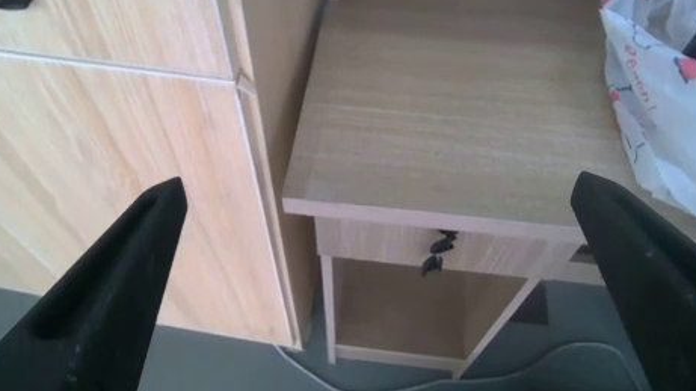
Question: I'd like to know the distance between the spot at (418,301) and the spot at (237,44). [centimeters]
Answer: 78.0 cm

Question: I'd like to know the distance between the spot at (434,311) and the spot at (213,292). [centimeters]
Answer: 47.1 cm

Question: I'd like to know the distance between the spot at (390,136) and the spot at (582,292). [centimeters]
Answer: 91.0 cm

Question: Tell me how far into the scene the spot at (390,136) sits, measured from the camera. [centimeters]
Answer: 55.1 cm

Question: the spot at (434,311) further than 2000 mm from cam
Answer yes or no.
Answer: no

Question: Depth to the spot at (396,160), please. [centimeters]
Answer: 53.2 cm

